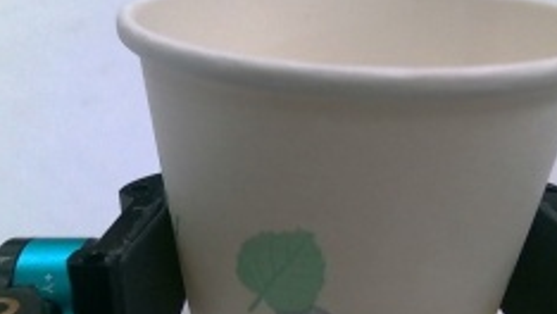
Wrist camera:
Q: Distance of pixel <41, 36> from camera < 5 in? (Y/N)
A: N
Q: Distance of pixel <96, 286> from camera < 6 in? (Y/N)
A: Y
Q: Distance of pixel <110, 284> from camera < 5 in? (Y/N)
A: Y
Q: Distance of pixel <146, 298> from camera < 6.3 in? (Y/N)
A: Y
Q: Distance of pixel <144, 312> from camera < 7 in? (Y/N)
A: Y
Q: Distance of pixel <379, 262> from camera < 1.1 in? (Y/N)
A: N
